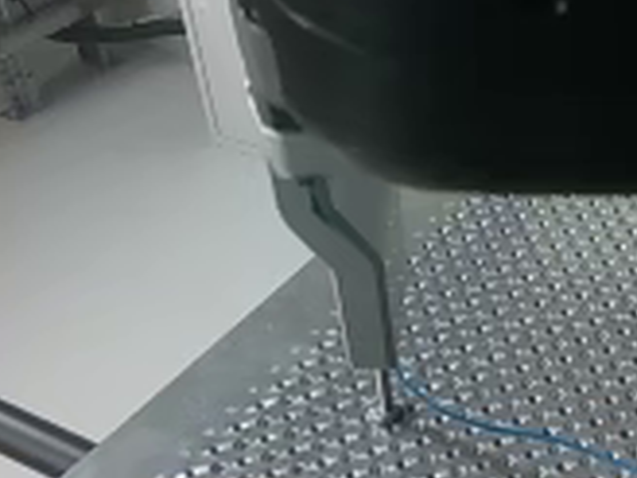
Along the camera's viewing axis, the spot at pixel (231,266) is 2012 millimetres out.
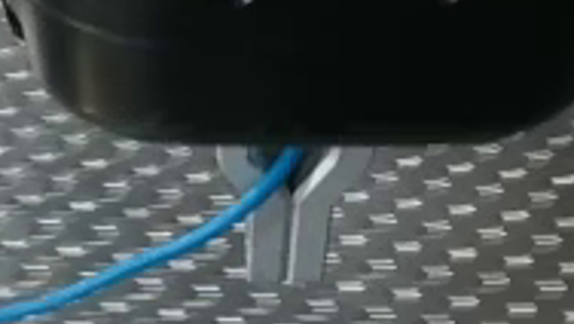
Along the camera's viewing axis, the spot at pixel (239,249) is 331 millimetres out.
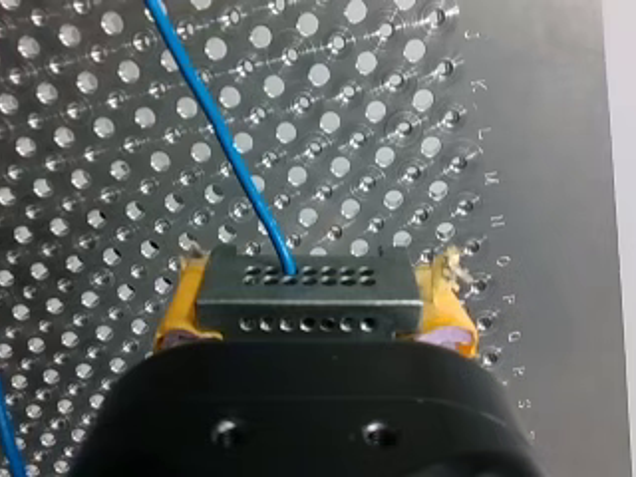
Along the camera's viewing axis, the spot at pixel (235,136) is 267 millimetres out.
